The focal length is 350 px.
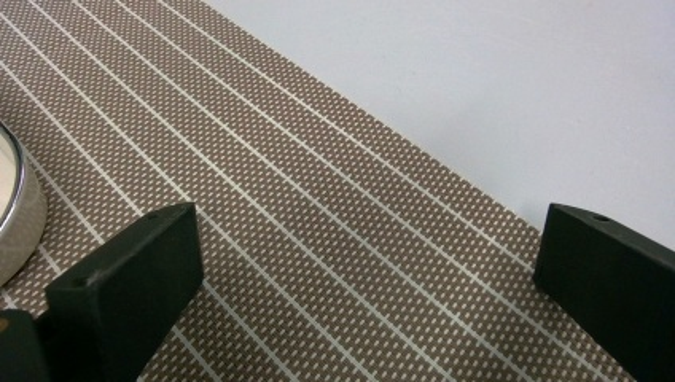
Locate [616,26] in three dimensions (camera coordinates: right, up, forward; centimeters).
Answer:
(12.0, 7.1, 14.7)

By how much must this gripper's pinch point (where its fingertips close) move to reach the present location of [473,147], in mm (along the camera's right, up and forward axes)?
(37, 23, 5)

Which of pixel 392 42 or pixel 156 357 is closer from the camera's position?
pixel 156 357

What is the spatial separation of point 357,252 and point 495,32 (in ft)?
0.376

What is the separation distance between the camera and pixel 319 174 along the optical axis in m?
0.112

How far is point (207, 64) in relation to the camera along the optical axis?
0.134 metres

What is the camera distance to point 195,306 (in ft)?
0.303

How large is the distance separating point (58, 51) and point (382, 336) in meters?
0.162

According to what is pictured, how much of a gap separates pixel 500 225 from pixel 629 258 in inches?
1.62

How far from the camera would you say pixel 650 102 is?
0.128 metres

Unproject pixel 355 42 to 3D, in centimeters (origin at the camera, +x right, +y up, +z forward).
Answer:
(0.7, 6.2, 14.2)

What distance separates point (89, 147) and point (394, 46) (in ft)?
0.388

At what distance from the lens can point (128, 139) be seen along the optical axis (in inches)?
4.63

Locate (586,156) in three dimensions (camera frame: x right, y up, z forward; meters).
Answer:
(0.085, 0.012, 0.117)

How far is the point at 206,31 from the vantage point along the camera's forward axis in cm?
14.4

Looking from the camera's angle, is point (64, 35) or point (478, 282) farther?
point (64, 35)

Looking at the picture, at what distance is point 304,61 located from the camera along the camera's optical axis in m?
0.137

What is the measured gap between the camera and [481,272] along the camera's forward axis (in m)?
0.097

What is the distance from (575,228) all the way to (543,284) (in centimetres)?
2.6

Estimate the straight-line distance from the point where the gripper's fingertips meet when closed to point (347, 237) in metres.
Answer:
0.015

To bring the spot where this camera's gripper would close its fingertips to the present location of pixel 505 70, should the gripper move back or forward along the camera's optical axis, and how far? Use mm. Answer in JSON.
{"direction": "forward", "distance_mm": 22}

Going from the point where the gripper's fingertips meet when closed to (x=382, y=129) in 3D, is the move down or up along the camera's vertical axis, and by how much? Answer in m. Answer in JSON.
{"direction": "up", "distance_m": 0.029}

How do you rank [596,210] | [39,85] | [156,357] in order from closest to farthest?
[156,357] → [596,210] → [39,85]

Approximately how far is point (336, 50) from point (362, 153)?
5.2 centimetres

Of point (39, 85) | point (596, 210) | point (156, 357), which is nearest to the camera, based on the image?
point (156, 357)

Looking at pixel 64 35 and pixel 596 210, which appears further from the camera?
pixel 64 35

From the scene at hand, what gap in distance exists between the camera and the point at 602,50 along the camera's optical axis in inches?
5.54
